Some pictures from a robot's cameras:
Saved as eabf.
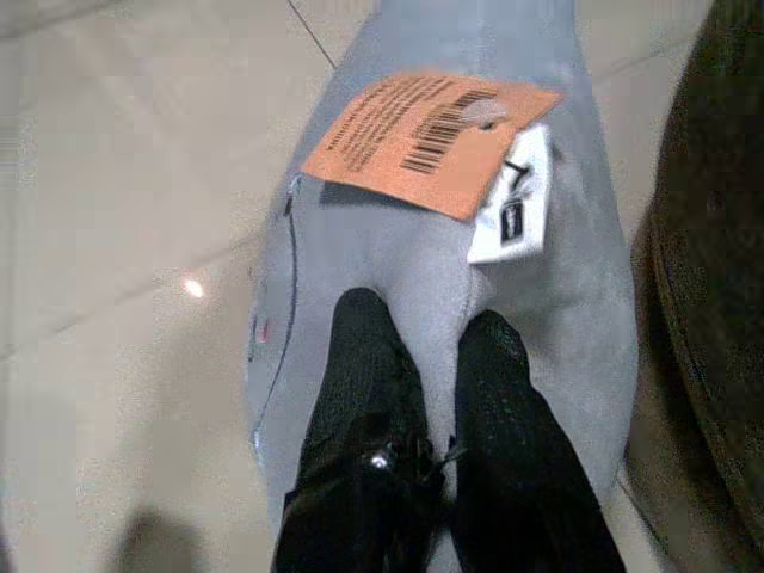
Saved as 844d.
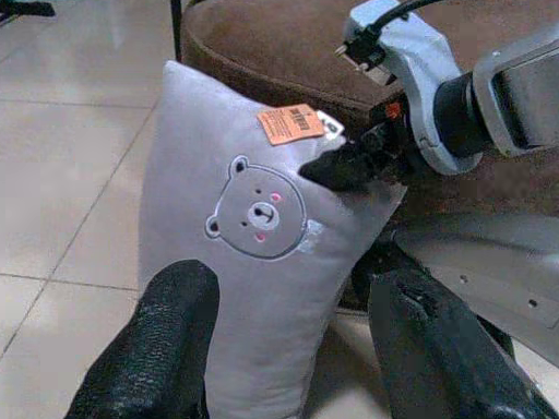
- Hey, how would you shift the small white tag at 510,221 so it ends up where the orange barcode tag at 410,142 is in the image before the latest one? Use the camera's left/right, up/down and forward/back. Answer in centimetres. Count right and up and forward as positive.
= -1.8, 2.1, 2.0
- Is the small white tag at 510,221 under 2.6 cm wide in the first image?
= yep
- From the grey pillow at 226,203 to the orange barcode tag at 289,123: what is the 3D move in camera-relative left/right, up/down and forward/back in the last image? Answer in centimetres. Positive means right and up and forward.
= 5.5, 6.7, -1.0
